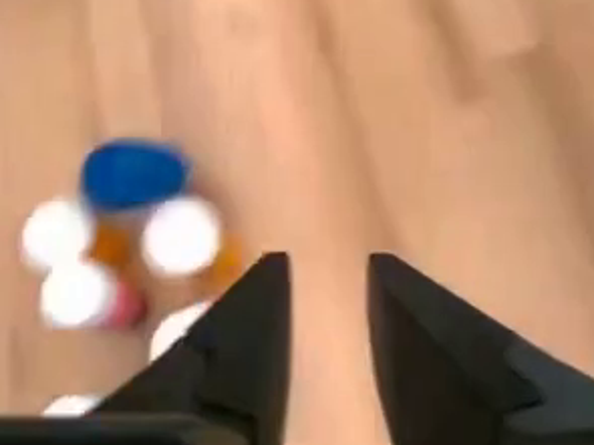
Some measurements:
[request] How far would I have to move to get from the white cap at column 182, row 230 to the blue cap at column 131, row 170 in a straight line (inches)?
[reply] 1.8 inches
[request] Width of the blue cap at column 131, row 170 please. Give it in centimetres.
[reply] 4.1 centimetres
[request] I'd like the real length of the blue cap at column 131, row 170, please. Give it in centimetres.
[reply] 6.3 centimetres
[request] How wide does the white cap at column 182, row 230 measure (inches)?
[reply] 1.9 inches
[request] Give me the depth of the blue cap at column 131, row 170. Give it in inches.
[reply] 15.2 inches
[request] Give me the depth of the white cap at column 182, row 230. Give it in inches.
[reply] 15.2 inches
